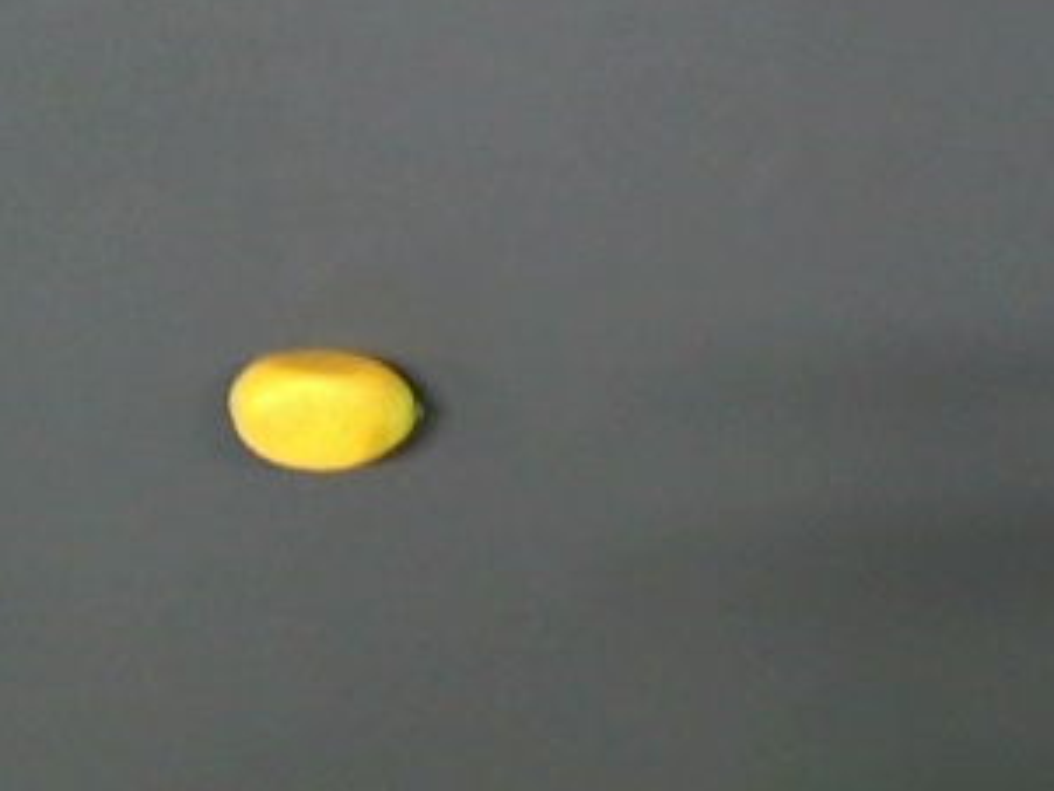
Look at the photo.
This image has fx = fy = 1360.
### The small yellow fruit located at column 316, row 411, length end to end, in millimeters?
85 mm

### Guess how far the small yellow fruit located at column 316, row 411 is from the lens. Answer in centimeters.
61.4 cm

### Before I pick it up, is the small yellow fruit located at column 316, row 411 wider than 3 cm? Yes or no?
Yes

